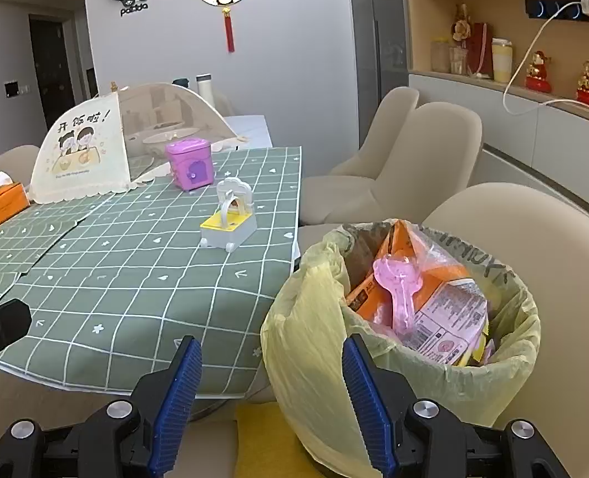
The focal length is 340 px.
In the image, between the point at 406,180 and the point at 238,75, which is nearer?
the point at 406,180

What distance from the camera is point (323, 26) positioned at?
1.948m

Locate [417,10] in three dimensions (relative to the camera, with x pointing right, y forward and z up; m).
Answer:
(0.556, 1.192, 1.008)

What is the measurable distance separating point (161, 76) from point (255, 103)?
66.9 cm

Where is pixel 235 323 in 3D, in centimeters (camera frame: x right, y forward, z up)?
(-6.6, 37.3, -9.4)

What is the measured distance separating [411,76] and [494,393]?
145.7 cm

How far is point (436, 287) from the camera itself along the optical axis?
0.306 metres

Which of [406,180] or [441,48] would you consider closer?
[406,180]

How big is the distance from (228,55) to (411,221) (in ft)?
5.534

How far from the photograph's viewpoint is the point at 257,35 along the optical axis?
1.944m

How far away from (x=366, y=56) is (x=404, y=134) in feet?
3.672

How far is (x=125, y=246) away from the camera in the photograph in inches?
18.89

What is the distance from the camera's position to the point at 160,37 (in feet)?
6.088

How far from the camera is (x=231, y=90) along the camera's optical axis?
6.935 feet

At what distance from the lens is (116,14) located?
1.706 metres

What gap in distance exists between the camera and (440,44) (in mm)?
1216

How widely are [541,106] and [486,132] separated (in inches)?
10.36

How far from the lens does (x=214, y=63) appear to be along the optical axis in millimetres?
2007

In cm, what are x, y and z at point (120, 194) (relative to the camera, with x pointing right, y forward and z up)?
(-38.7, 69.3, 10.5)

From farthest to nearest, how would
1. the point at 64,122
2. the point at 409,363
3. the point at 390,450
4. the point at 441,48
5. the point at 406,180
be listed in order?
the point at 441,48
the point at 406,180
the point at 64,122
the point at 409,363
the point at 390,450

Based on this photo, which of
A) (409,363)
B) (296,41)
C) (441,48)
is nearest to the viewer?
(409,363)

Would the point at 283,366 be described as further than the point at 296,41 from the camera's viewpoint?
No

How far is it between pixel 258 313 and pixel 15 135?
3.347m
